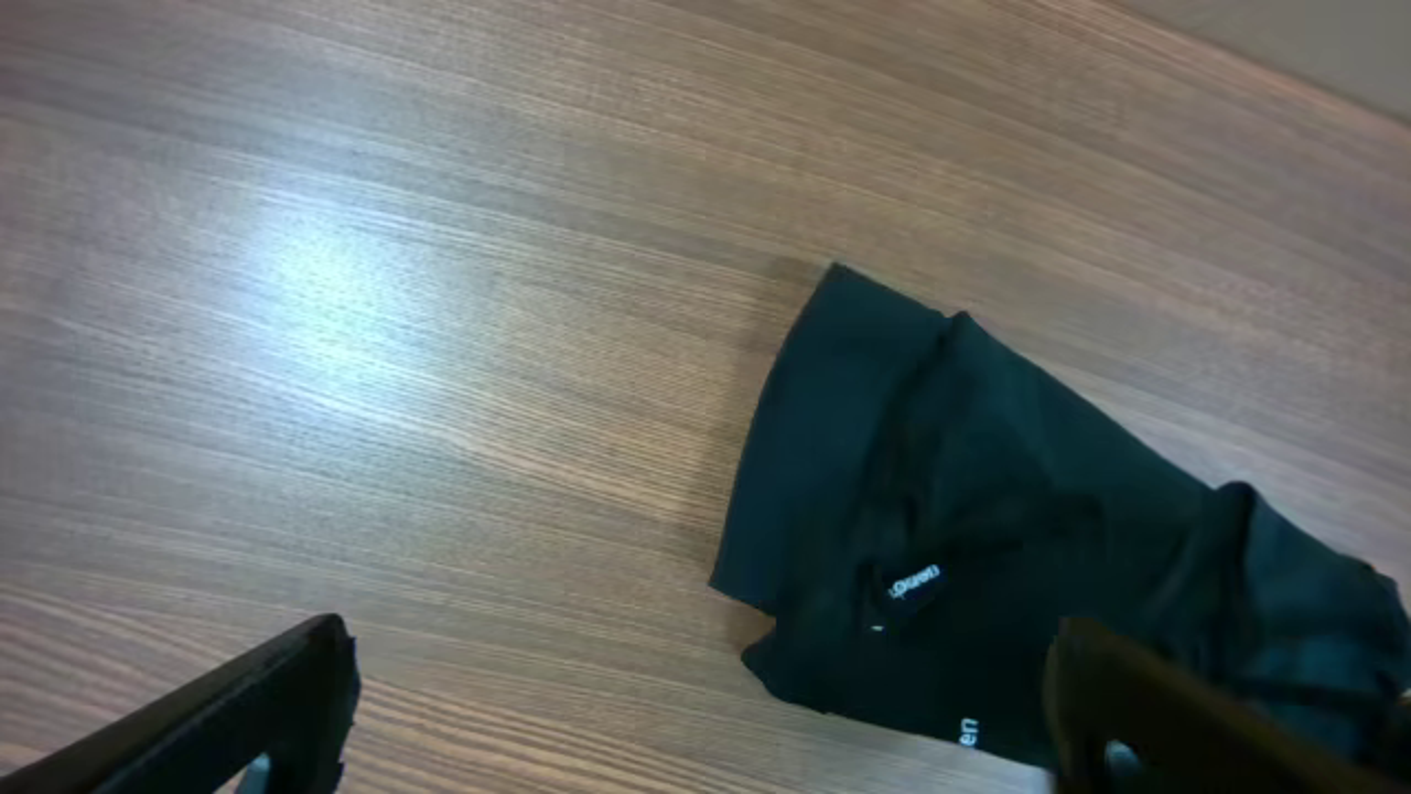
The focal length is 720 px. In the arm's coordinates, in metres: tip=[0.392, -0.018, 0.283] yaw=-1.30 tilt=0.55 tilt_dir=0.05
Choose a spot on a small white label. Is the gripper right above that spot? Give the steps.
Small white label: pixel (913, 578)
Spot straight below the gripper: (632, 503)
Error right in the image ≈ 0.145 m
Error up in the image ≈ -0.037 m
Image right, in the arm's axes = (cos(yaw), sin(yaw)) = (cos(-1.30), sin(-1.30)) = (0.267, -0.964)
Image up, in the arm's axes = (-sin(yaw), cos(yaw)) = (0.964, 0.267)
Move = error right × image right + error up × image up = 0.145 × (0.267, -0.964) + (-0.037) × (0.964, 0.267) = (0.003, -0.150) m
Target = tip + move = (0.392, -0.018) + (0.003, -0.150) = (0.395, -0.168) m
Length of the move = √(0.003² + (-0.150)²) = 0.150 m
Lined up (within 0.02 m)? 0.150 ≥ 0.02, so no
